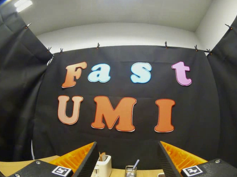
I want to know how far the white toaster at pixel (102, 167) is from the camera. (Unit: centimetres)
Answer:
50.0 centimetres
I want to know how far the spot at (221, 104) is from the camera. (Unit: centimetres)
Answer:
72.0 centimetres
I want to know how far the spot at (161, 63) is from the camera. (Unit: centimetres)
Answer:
109.7 centimetres
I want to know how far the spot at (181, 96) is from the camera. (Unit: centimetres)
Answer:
87.0 centimetres
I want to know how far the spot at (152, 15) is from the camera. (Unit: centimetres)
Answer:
211.2 centimetres
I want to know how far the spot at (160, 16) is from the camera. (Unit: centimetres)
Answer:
207.6 centimetres
